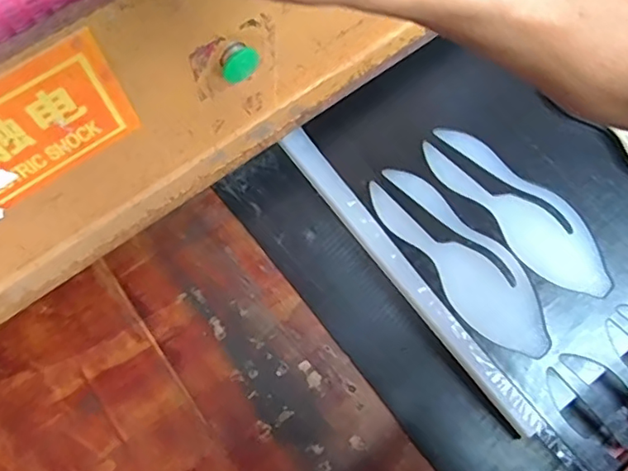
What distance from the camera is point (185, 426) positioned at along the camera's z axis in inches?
25.90

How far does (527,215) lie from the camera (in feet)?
2.316

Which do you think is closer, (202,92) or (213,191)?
(202,92)

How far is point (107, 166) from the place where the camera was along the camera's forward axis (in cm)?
55.5

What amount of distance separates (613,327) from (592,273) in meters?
0.066

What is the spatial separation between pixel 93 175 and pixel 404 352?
39.8 centimetres

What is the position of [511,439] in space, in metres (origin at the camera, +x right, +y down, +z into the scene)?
(0.224, 0.231, 0.650)

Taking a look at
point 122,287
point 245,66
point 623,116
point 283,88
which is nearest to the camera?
point 623,116

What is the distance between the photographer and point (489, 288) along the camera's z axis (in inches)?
26.61

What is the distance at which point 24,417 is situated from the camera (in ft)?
2.167

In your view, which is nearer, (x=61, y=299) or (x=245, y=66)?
(x=245, y=66)

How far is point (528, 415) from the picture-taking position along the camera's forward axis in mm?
632

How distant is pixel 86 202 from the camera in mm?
582

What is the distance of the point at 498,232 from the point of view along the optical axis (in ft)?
2.291

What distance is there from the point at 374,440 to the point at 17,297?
1.364 ft

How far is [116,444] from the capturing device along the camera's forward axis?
65.0 cm

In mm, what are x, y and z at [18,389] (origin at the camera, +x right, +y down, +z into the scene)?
(-344, 179, 668)

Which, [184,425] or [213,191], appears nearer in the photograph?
[184,425]

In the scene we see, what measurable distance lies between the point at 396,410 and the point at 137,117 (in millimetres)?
427

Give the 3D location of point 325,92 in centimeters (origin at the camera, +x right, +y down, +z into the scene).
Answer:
(1.4, -17.0, 68.2)

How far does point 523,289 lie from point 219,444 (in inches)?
15.57

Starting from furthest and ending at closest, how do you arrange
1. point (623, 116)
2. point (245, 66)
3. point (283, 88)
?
point (283, 88)
point (245, 66)
point (623, 116)

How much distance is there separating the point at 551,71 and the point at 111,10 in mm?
304
